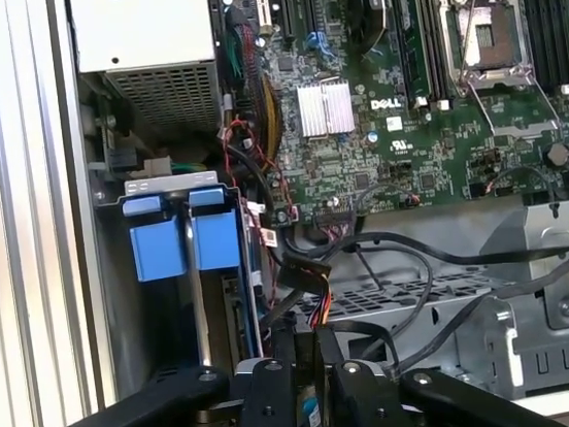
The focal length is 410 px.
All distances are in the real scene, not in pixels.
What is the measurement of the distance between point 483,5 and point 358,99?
0.148 m

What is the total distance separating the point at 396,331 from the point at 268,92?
17.8 cm

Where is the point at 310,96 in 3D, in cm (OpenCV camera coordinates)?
(2.2, -9.7, 34.0)

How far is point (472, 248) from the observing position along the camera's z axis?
0.375m

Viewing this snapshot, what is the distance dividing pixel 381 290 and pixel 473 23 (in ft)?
0.829

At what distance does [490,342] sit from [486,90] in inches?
9.51

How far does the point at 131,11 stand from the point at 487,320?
0.804 ft

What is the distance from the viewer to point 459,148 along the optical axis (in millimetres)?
367

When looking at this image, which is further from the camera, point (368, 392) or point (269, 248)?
point (269, 248)

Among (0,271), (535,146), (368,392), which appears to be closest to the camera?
(368,392)

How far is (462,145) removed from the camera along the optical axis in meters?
0.368

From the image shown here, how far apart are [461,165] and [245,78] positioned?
0.203 metres

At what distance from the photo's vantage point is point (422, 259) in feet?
1.176

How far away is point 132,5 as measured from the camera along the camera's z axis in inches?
7.34

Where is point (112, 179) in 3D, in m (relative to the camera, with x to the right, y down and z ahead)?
(-0.089, -0.017, 0.208)

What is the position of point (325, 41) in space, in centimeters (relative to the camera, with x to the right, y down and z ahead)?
(3.5, -14.7, 35.0)

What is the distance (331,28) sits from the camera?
0.352 m

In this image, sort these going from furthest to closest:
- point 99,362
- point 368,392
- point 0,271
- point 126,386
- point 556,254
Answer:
point 0,271
point 556,254
point 126,386
point 99,362
point 368,392

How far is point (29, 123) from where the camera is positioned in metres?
0.330

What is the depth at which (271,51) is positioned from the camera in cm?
34.5

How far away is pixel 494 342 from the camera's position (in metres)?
0.226

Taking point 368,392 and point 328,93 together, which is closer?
point 368,392

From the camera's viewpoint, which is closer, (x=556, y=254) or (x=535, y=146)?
(x=556, y=254)
